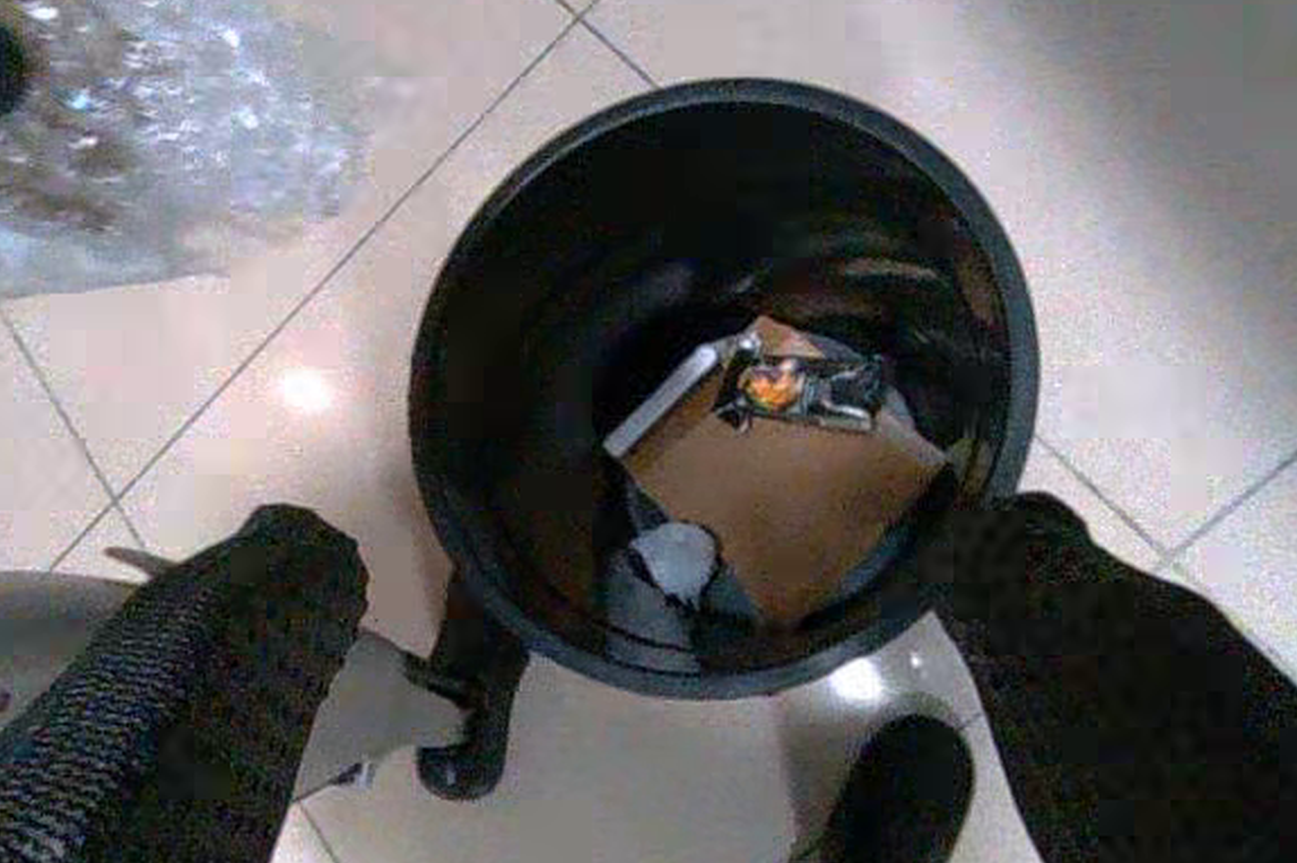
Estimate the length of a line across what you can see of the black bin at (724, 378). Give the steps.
Actual size ≈ 25.0 cm
Opposite edges: (529, 644), (908, 129)
Size in the image = √((908 - 529)² + (644 - 129)²) = 639 px
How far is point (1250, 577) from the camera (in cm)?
50.9
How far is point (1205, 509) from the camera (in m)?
0.52
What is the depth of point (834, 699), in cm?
55.6
